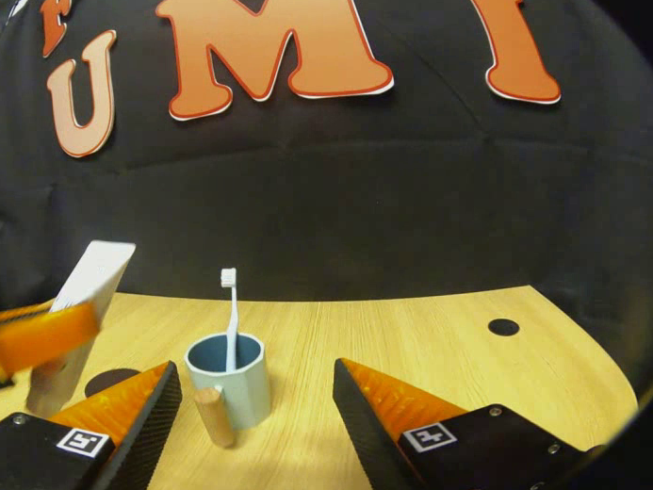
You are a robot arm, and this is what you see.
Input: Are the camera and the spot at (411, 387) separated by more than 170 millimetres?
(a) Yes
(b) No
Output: (b) No
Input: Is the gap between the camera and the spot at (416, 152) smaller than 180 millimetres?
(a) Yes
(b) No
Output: (b) No
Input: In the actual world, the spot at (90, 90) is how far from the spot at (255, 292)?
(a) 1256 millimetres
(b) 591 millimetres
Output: (b) 591 millimetres
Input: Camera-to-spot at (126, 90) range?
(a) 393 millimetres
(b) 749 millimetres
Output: (a) 393 millimetres
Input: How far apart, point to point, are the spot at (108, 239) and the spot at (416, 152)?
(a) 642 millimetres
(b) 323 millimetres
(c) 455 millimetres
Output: (a) 642 millimetres
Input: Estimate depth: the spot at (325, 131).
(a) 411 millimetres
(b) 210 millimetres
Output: (a) 411 millimetres
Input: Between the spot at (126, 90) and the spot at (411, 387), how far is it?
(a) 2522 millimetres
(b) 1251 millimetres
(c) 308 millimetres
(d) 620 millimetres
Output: (d) 620 millimetres
